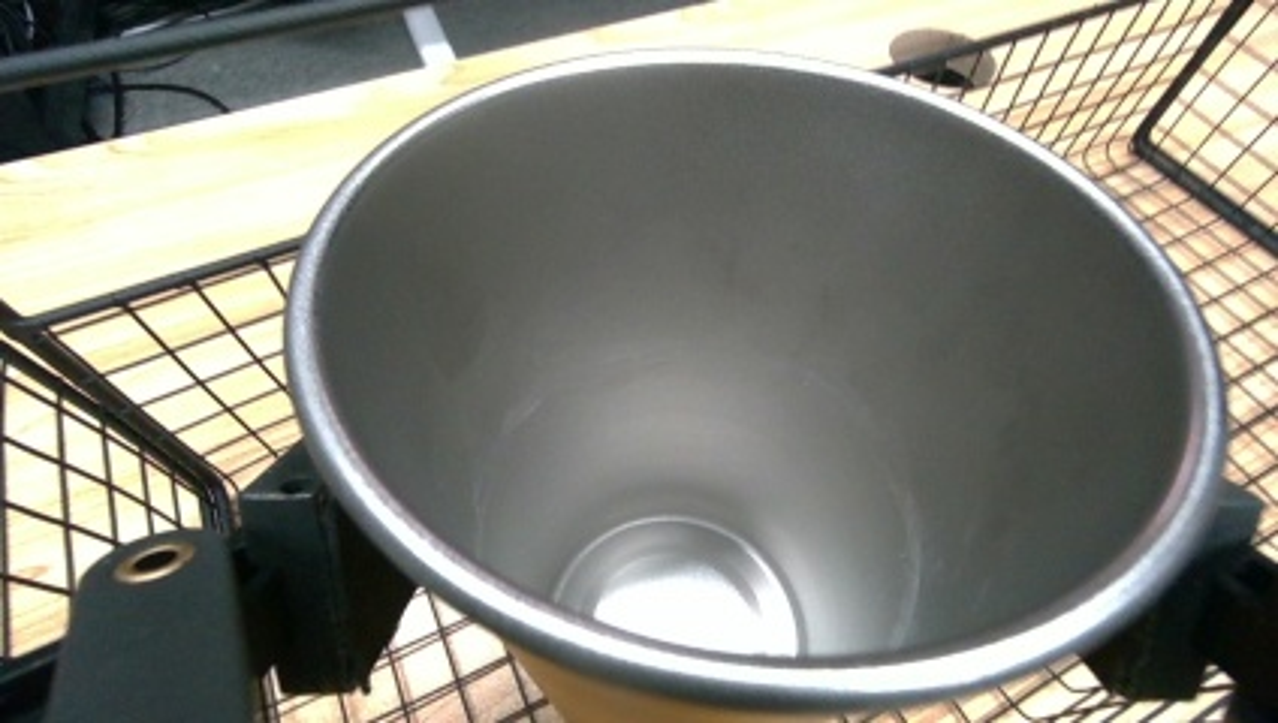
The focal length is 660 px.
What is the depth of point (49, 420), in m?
0.192
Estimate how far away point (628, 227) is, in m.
0.097
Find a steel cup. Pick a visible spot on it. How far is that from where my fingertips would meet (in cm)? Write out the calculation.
Where the fingertips would meet: pixel (695, 405), depth ≈ 11.4 cm
Steel cup: pixel (755, 375), depth ≈ 11.6 cm
Ahead = object depth - fingertip depth = 11.6 - 11.4 = 0.2 cm
Right of the fingertips ≈ 1.1 cm
Down from the fingertips ≈ -0.5 cm
Total distance = √(ahead² + right² + down²) = √(0.2² + 1.1² + (-0.5)²) = 1.2 cm
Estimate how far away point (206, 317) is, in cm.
21.5
